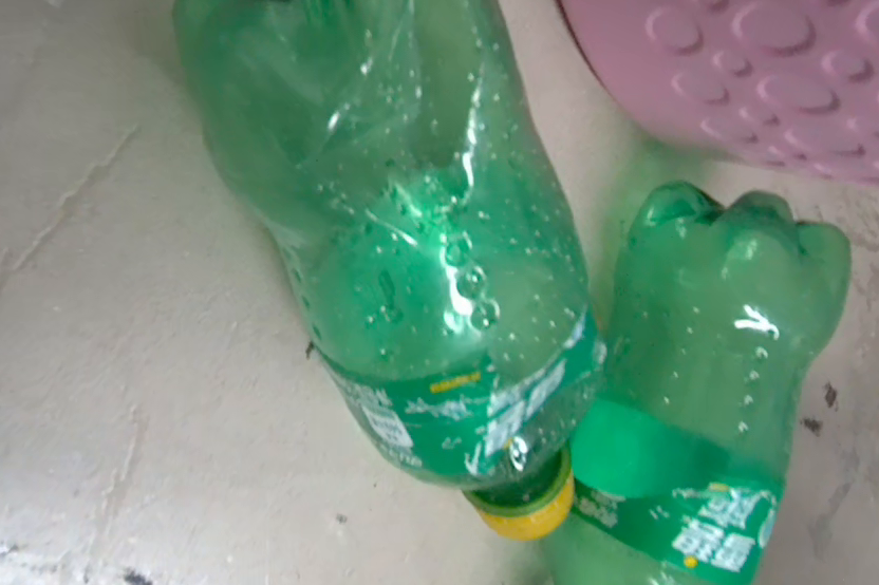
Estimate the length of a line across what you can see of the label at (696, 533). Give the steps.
Physical size ≈ 4.7 cm
Endpoints: (593, 523), (767, 540)
Size in pixels = sqrt((767 - 593)^2 + (540 - 523)^2) = 175 px
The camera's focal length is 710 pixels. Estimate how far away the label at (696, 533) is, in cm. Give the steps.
Distance = focal length * physical size / size in pixels = 710 * 4.7 / 175 = 19.1 cm
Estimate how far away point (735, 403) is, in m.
0.19
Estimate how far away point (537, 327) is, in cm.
13.9
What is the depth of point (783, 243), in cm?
19.7
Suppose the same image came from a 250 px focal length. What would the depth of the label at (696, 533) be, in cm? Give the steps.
Distance = focal length * physical size / size in pixels = 250 * 4.7 / 175 = 6.7 cm
